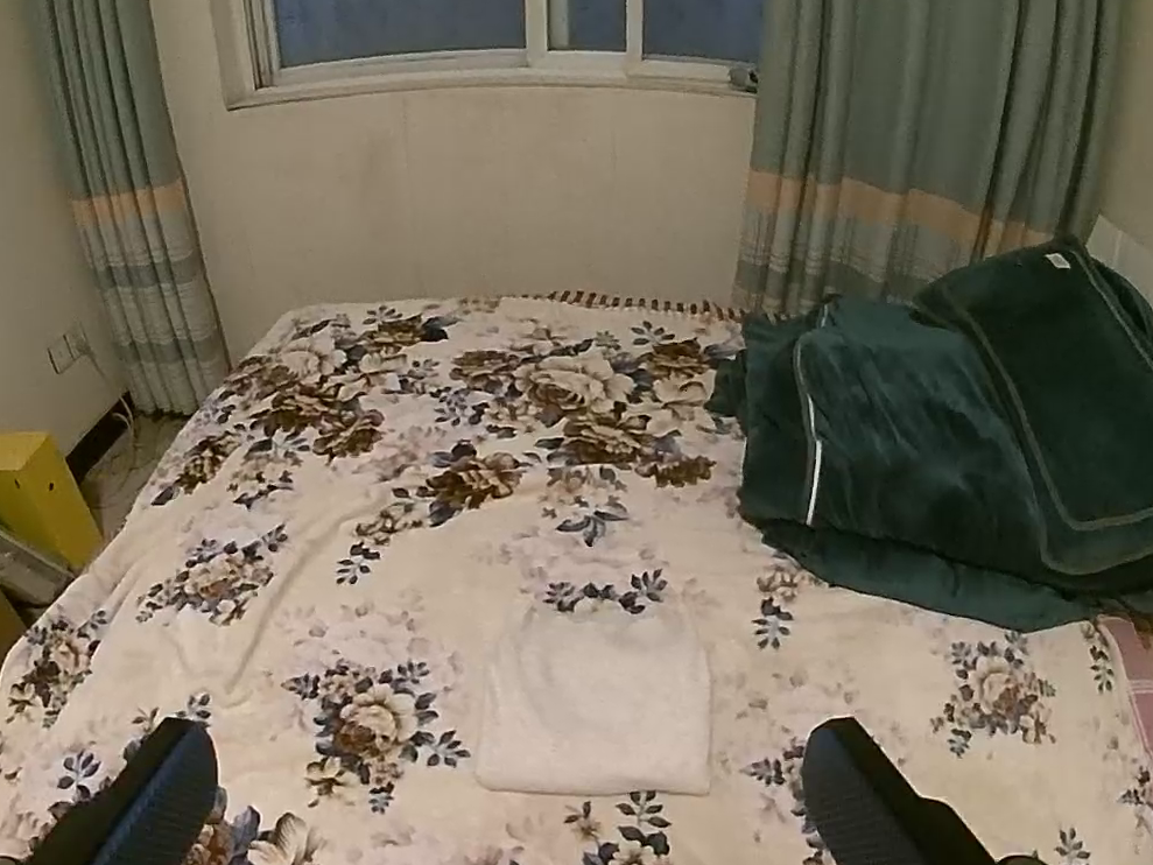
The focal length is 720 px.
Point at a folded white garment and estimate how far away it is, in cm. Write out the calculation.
Position in the image: (593, 708)
Opposite edges: (482, 689), (711, 694)
Size in pixels = √((711 − 482)² + (694 − 689)²) = 229 px
Physical size ≈ 27.8 cm
Distance from the camera = focal length × physical size / size in pixels = 720 × 27.8 / 229 = 87.4 cm
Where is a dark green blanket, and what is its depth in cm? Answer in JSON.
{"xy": [990, 445], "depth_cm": 86.3}
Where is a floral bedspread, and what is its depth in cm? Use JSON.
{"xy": [384, 469], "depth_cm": 114.4}
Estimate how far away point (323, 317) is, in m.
1.546
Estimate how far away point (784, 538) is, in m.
0.980
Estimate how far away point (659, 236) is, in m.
1.604
